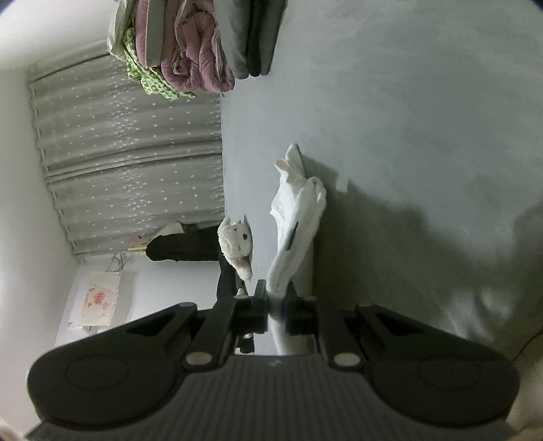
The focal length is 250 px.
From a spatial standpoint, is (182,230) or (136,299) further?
(182,230)

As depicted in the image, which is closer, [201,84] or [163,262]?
[201,84]

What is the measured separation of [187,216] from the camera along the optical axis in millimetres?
2791

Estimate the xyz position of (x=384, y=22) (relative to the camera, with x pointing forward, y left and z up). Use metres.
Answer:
(0.120, -0.077, 0.141)

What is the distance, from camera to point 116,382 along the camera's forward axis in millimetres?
42

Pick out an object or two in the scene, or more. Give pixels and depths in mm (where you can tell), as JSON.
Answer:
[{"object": "white garment", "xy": [299, 210]}, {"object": "pink quilt", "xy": [193, 58], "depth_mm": 748}, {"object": "plush toy", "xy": [238, 241]}, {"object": "bed sheet", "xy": [424, 119]}]

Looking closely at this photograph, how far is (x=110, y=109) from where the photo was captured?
190.1 cm

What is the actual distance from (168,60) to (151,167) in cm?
184.7

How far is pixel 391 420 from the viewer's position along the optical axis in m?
0.035

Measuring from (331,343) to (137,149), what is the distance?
8.818ft

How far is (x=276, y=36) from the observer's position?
0.997ft

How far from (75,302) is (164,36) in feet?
9.089

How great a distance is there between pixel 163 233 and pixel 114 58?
2015 mm

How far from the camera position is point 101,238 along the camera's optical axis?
2.598m

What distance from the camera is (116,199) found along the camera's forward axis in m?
2.414

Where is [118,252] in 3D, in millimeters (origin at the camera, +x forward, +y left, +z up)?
(2777, 1973, -350)

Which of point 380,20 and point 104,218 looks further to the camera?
point 104,218

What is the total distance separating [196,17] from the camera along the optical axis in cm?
64.8
